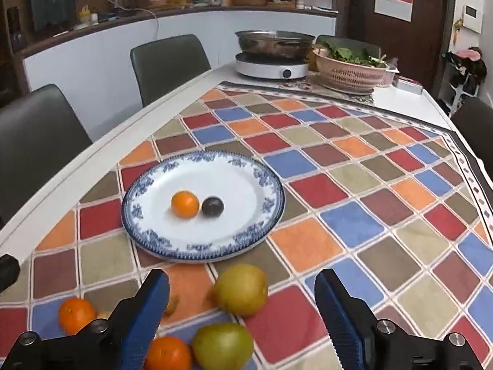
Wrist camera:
Q: Is it false that the dark plum near (212,206) is closer to the camera than the green pear near (223,348)?
A: yes
Q: Scanning upward from the bottom edge of the image, which of the dark plum near (212,206) or the green pear near (223,348) do you hit last?
A: the dark plum
Q: Would a line sliding down from the top of the photo reach the yellow pear near (241,289) before the green pear near (223,348)?
A: yes
Q: Say the chequered cloth near (389,206) is blown rightward. Does it drift toward the edge or the middle of the image?
A: the edge
